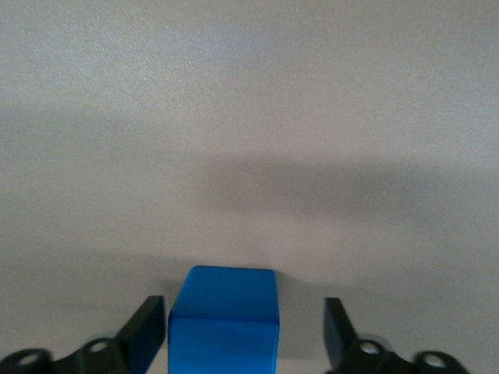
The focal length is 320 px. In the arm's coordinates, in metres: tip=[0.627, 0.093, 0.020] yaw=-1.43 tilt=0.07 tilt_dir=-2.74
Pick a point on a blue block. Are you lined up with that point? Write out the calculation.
Blue block: at (222, 325)
Where the gripper would land: (247, 310)
Gap right in the image ≈ -0.010 m
Gap up in the image ≈ 0.008 m, ignoring height (the point only appears below the landing spot because of the viewpoint)
Image right, in the arm's axes = (cos(yaw), sin(yaw)) = (cos(-1.43), sin(-1.43)) = (0.140, -0.990)
Image up, in the arm's axes = (-sin(yaw), cos(yaw)) = (0.990, 0.140)
Move = gap right × image right + gap up × image up = -0.010 × (0.140, -0.990) + 0.008 × (0.990, 0.140) = (0.007, 0.011) m
Goal = tip + move = (0.627, 0.093) + (0.007, 0.011) = (0.634, 0.104) m
Distance to move = √(0.007² + 0.011²) = 0.013 m
Lined up (within 0.02 m)? 0.013 < 0.02, so yes
